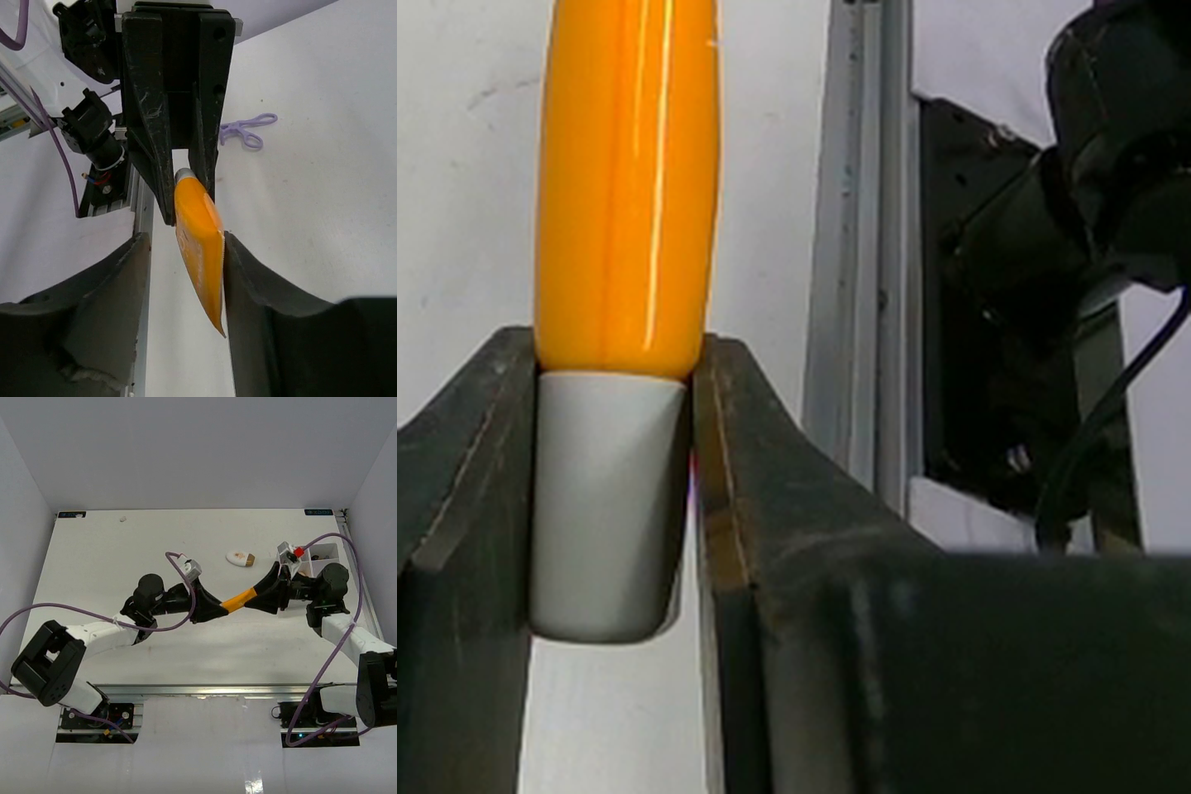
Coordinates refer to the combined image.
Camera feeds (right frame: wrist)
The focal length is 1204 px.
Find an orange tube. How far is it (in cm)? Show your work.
Location: (630, 4)
Opposite edges: (541, 123), (718, 131)
Size in pixels = √((718 − 541)² + (131 − 123)²) = 177 px
Real size ≈ 2.0 cm
Depth = focal length × real size / size in pixels = 1204 × 2.0 / 177 = 13.6 cm
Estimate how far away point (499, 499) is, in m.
0.11
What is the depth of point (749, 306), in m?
0.44
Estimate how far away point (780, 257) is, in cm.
46.4
